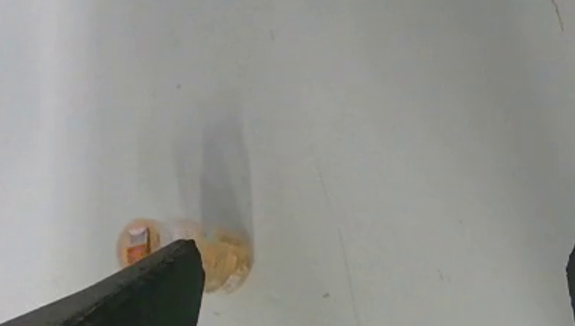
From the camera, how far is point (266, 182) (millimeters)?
It's 503 millimeters away.
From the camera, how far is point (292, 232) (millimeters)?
It's 478 millimeters away.
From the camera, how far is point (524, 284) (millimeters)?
It's 371 millimeters away.
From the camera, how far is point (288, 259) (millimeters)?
It's 474 millimeters away.
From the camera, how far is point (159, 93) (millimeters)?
It's 596 millimeters away.
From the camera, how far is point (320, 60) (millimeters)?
It's 504 millimeters away.
